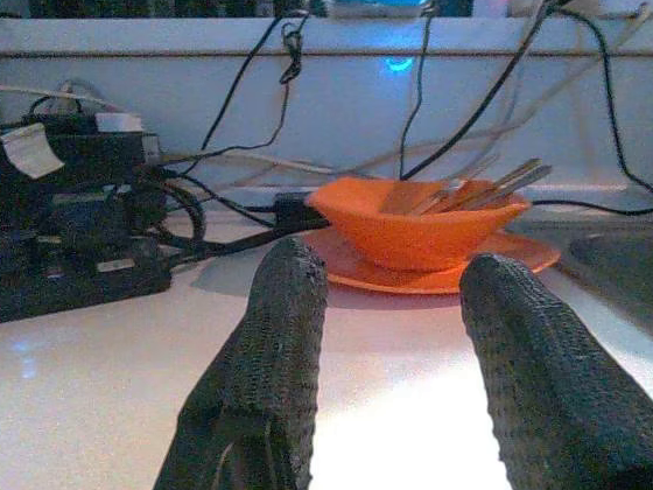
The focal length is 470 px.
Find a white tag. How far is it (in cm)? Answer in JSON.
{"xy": [30, 148], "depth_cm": 45.6}
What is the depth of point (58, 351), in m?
0.28
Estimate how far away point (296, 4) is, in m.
0.59
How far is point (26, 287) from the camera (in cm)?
32.1
